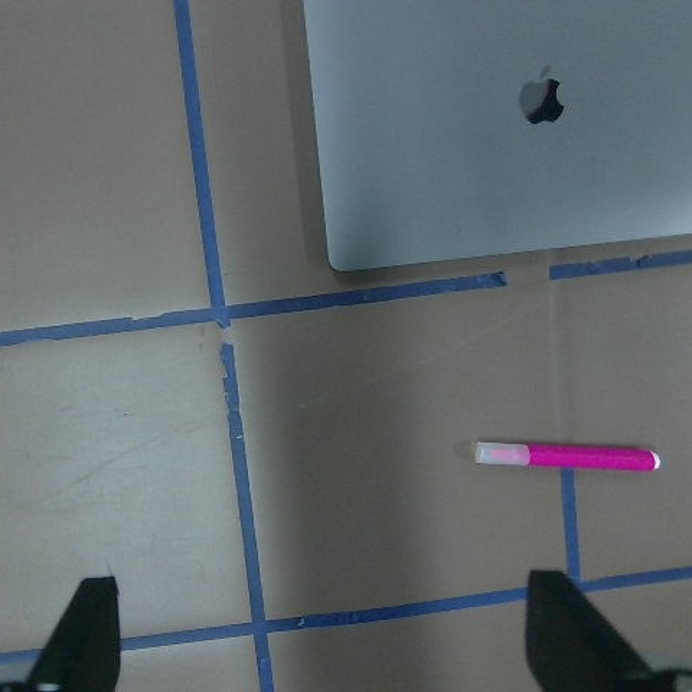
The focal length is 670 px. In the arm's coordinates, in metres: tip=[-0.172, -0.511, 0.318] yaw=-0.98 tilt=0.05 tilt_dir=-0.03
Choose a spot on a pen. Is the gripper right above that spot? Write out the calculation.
Pen: at (564, 459)
Going straight down, the gripper lands at: (273, 397)
Offset right in the picture: about 0.209 m
Offset up in the picture: about -0.049 m
Picture right, in the arm's axes = (cos(yaw), sin(yaw)) = (cos(-0.98), sin(-0.98)) = (0.557, -0.830)
Picture up, in the arm's axes = (-sin(yaw), cos(yaw)) = (0.830, 0.557)
Move = offset right * picture right + offset up * picture up = 0.209 * (0.557, -0.830) + (-0.049) * (0.830, 0.557) = (0.076, -0.201) m
Target = tip + move = (-0.172, -0.511) + (0.076, -0.201) = (-0.096, -0.712) m
Length of the move = sqrt(0.076^2 + (-0.201)^2) = 0.215 m
Lined up (within 0.02 m)? 0.215 >= 0.02, so no
